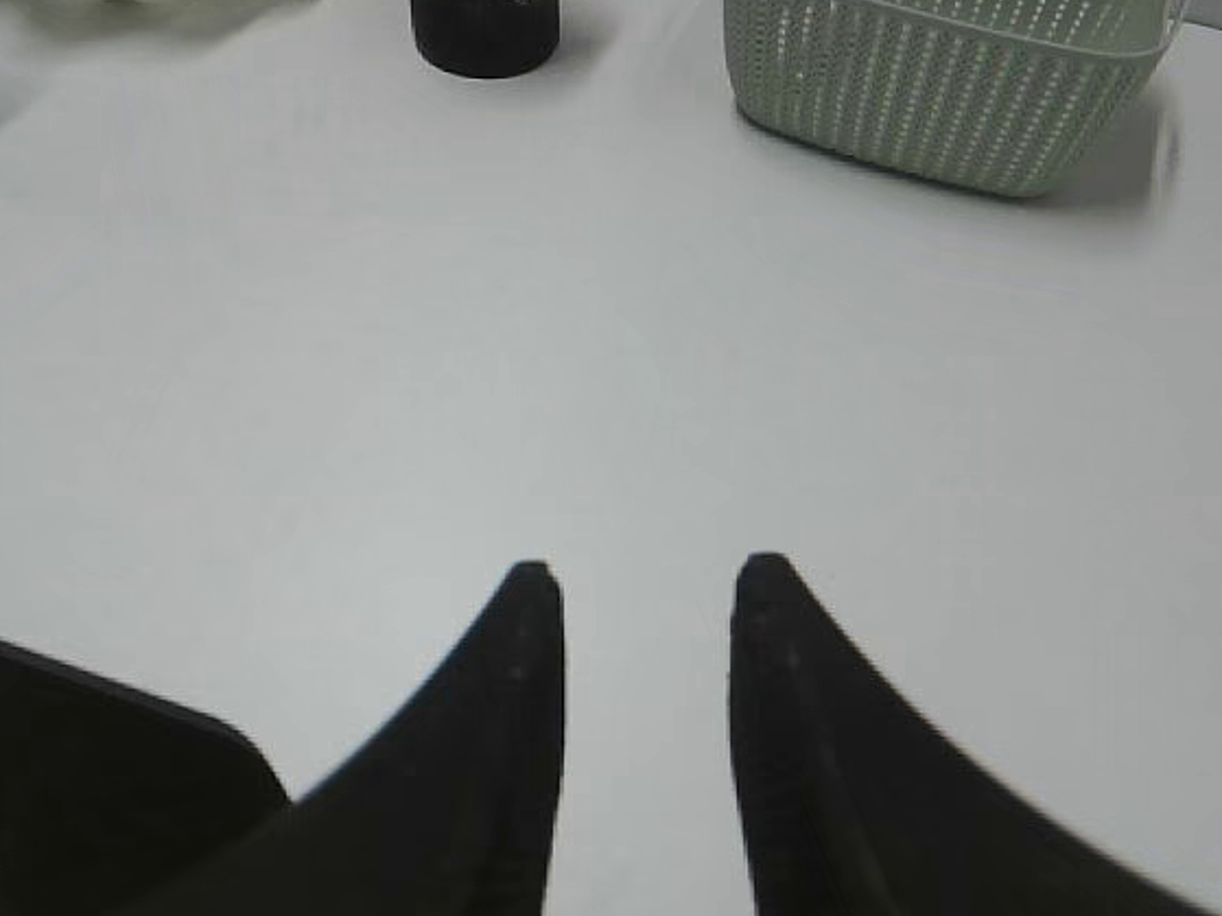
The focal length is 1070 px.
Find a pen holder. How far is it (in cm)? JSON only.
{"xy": [482, 3], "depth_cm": 52.1}
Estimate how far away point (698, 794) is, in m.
0.336
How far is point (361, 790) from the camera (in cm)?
7.5
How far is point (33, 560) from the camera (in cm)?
36.8
